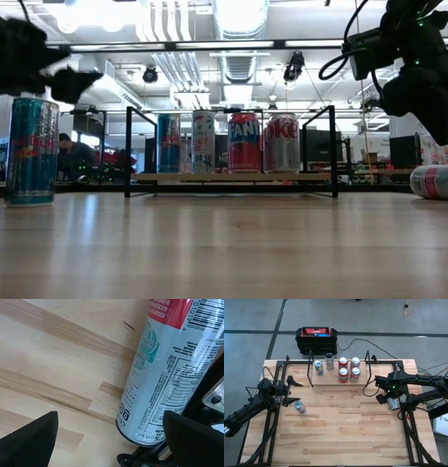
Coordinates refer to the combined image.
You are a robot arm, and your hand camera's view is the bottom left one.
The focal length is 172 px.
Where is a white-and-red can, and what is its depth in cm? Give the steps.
Position in the image: (167, 365)
Opposite edges: (141, 339), (203, 377)
Size in pixels = √((203 − 141)² + (377 − 339)²) = 73 px
True size ≈ 5.5 cm
Depth = focal length × true size / size in pixels = 172 × 5.5 / 73 = 13.0 cm
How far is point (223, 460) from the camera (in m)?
0.07
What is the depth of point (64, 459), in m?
0.29
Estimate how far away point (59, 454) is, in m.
0.28
